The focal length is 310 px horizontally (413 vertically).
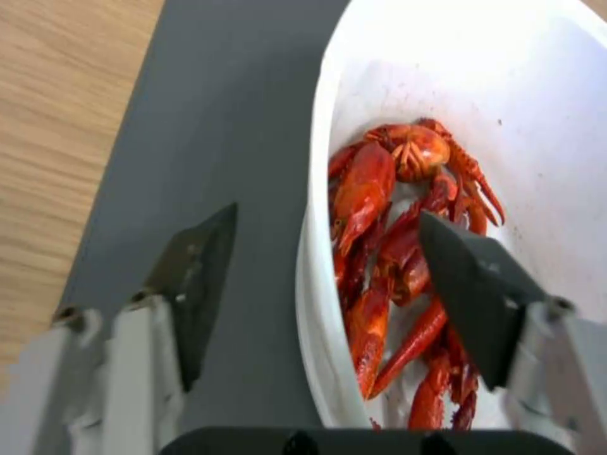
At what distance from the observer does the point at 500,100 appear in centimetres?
19.3

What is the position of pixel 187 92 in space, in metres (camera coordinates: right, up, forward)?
(-0.077, 0.067, 0.203)

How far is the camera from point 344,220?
0.545 ft

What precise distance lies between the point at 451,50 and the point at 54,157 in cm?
23.0

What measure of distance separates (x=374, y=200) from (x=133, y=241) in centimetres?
13.3

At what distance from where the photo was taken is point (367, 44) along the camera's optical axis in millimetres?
145

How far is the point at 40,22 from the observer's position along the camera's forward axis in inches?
7.40

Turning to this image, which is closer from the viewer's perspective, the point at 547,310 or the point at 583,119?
the point at 547,310

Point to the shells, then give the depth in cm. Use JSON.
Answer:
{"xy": [391, 254], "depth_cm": 16.3}

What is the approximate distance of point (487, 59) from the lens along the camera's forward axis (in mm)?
183

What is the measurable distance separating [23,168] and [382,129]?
20.5 centimetres

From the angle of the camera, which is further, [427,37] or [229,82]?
[229,82]

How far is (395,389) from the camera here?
18.1 centimetres

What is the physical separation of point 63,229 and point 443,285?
0.187 meters

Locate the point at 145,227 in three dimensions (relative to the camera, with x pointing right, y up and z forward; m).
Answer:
(-0.089, 0.000, 0.172)

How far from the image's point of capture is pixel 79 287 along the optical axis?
0.505 feet

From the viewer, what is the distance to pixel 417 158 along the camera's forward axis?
188 mm

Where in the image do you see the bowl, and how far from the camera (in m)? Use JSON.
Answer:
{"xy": [456, 76], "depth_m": 0.188}

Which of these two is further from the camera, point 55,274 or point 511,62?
point 511,62
